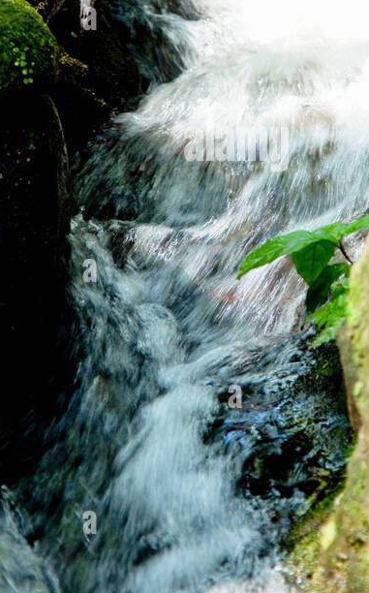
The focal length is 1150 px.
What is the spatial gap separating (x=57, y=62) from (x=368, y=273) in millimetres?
2104

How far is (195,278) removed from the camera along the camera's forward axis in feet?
16.9

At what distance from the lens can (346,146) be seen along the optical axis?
5729 millimetres

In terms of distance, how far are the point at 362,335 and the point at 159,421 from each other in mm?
1521

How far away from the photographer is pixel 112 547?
3948 mm

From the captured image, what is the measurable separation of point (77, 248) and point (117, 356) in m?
0.78

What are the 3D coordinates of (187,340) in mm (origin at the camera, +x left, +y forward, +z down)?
(-13, 4819, 181)

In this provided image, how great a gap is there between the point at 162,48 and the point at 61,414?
10.5 ft

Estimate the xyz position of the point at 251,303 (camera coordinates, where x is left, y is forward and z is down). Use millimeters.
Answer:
(-283, 4859, 29)

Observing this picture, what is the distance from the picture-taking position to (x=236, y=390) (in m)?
4.33

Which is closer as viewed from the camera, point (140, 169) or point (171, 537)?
point (171, 537)

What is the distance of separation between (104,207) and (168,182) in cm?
35

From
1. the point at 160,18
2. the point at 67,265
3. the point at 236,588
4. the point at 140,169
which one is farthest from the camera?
the point at 160,18

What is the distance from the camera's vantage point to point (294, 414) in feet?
13.5

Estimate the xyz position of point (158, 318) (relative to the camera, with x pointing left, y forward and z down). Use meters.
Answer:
(0.11, 4.96, 0.09)

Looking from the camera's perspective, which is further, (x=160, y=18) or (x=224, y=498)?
(x=160, y=18)

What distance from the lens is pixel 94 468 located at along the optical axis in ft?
13.9

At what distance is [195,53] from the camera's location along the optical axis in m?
7.00

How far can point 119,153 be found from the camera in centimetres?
609

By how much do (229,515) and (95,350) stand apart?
1.09 metres

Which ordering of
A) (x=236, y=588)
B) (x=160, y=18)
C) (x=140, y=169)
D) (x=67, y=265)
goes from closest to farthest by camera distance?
(x=236, y=588), (x=67, y=265), (x=140, y=169), (x=160, y=18)

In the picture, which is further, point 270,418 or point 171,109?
point 171,109

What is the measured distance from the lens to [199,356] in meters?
4.70
